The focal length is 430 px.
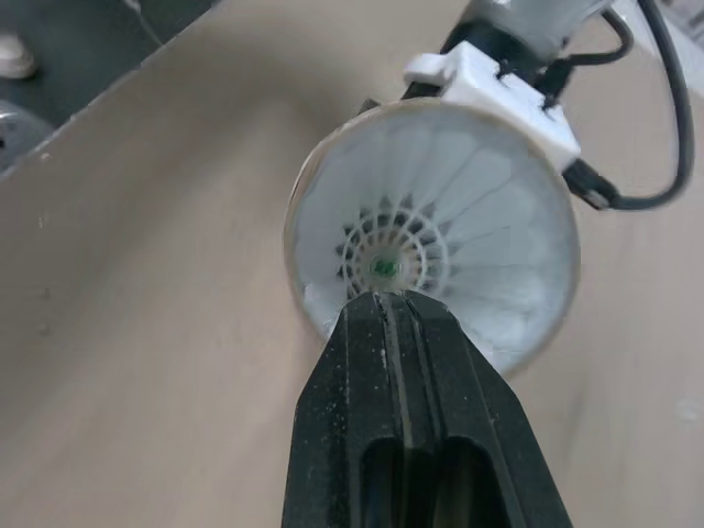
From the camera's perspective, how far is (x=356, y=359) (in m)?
0.067

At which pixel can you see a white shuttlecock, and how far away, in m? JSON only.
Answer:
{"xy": [429, 248], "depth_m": 0.136}

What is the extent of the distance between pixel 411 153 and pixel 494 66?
0.247 ft

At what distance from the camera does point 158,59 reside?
0.234 metres

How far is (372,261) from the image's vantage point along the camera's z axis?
0.138m

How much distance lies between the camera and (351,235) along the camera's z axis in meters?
0.134

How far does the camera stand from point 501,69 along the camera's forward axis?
0.542ft

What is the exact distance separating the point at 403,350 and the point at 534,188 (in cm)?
7.3

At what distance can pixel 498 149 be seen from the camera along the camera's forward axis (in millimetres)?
118

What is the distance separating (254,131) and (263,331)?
0.113 meters

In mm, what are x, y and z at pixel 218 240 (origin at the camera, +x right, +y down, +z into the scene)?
(-67, -12, 212)

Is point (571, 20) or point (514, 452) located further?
point (571, 20)

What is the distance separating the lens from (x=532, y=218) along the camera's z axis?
0.389 feet

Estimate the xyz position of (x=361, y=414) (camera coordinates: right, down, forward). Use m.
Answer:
(0.001, 0.020, 0.059)

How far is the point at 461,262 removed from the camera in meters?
0.134

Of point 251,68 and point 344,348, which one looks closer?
point 344,348

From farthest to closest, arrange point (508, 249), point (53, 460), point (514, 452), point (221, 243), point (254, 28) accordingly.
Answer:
point (254, 28)
point (221, 243)
point (53, 460)
point (508, 249)
point (514, 452)

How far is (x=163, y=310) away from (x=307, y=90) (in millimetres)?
158
